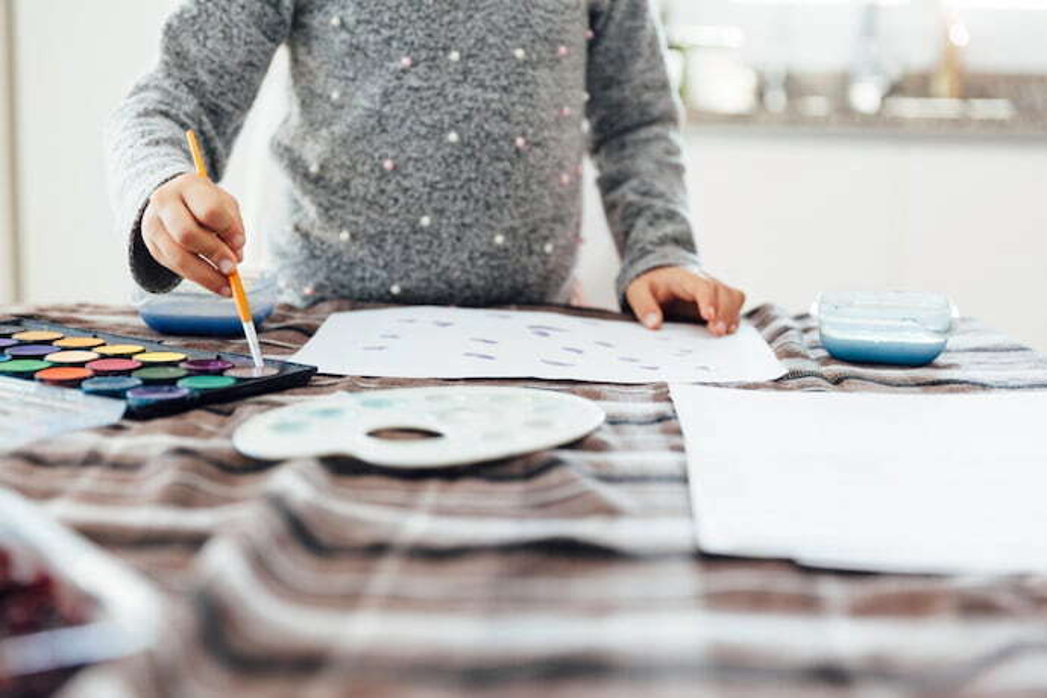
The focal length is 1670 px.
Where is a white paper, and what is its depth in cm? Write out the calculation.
Position in the image: (533, 348)
Edge pixels: (310, 343), (774, 357)
Apparent size = √((774 − 310)² + (357 − 343)²) = 464 px
True size ≈ 30.4 cm
Depth = focal length × true size / apparent size = 1670 × 30.4 / 464 = 109.4 cm
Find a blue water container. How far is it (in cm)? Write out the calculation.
Position in the image: (205, 308)
Edge pixels: (140, 314), (275, 301)
Apparent size = √((275 − 140)² + (314 − 301)²) = 136 px
True size ≈ 9.1 cm
Depth = focal length × true size / apparent size = 1670 × 9.1 / 136 = 111.7 cm
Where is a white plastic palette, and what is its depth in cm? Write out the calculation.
Position in the image: (422, 411)
Edge pixels: (234, 436), (601, 418)
Apparent size = √((601 − 234)² + (436 − 418)²) = 367 px
True size ≈ 18.9 cm
Depth = focal length × true size / apparent size = 1670 × 18.9 / 367 = 86.0 cm
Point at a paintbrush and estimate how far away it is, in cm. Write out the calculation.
Position in the image: (234, 276)
Edge pixels: (188, 131), (258, 367)
Apparent size = √((258 − 188)² + (367 − 131)²) = 246 px
True size ≈ 15.0 cm
Depth = focal length × true size / apparent size = 1670 × 15.0 / 246 = 101.8 cm
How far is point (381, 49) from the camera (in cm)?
128.5
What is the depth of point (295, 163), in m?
1.341
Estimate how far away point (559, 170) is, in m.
1.365
